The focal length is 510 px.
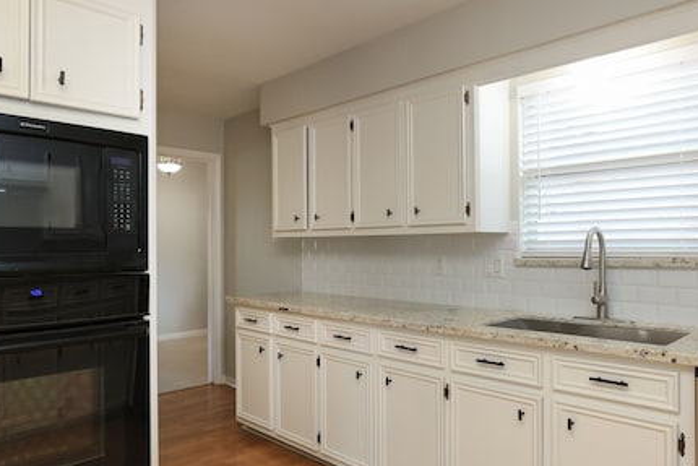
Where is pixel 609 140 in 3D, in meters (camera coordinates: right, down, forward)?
(1.36, -0.48, 2.59)

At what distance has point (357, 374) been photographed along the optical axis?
288cm

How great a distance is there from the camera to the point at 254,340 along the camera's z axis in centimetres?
364

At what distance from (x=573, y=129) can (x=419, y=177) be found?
2.92 feet

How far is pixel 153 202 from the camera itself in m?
2.00

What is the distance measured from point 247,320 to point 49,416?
6.59 feet

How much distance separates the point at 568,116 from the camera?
273cm

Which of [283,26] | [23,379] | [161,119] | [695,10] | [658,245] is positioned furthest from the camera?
[161,119]

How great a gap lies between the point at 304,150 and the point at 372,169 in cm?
74

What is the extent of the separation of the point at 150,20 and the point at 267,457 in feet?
8.73

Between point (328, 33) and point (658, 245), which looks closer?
point (658, 245)

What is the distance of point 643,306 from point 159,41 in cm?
321

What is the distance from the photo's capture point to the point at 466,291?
10.2 feet

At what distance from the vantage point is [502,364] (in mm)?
2202

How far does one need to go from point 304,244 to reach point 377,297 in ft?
3.32

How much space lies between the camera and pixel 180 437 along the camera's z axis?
12.1ft

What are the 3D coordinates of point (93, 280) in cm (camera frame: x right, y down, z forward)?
(-90, 17, 182)

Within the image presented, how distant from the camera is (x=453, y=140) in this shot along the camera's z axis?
284 centimetres

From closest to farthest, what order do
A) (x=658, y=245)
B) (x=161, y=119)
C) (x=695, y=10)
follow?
(x=695, y=10) → (x=658, y=245) → (x=161, y=119)

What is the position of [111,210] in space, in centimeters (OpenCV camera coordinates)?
(-86, -8, 186)

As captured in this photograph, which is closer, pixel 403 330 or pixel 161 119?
pixel 403 330

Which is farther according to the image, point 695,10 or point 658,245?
point 658,245

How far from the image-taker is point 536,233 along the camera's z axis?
284 cm
